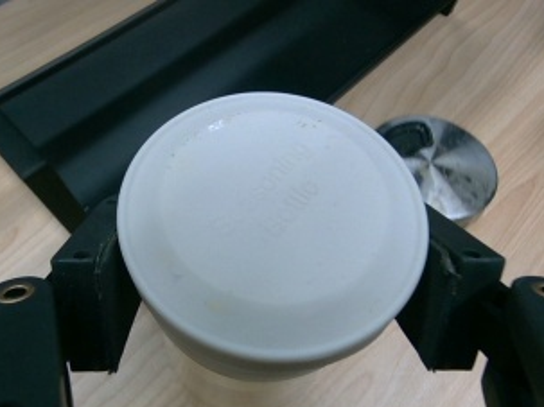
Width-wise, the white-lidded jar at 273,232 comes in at six centimetres.
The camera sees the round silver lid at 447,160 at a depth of seventeen centimetres.
